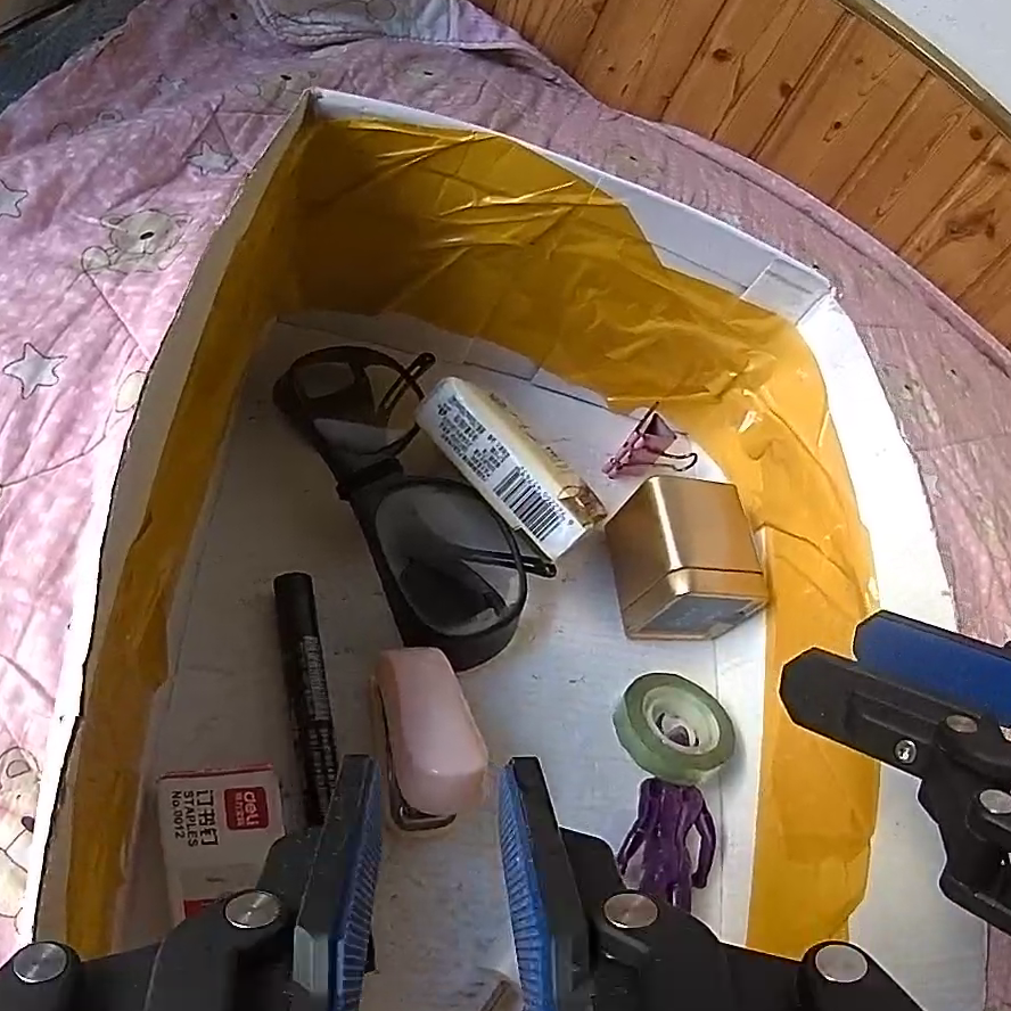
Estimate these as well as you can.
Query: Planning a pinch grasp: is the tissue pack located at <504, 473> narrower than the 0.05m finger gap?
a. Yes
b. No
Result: a.
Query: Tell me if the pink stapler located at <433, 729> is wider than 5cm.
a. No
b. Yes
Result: a.
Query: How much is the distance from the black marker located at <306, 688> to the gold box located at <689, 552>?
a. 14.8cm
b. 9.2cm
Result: a.
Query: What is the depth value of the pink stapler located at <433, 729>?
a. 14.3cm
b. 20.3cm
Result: b.
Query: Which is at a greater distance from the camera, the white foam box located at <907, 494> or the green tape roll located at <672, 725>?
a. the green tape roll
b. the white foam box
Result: a.
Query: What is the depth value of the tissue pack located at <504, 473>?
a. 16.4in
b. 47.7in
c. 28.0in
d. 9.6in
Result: d.
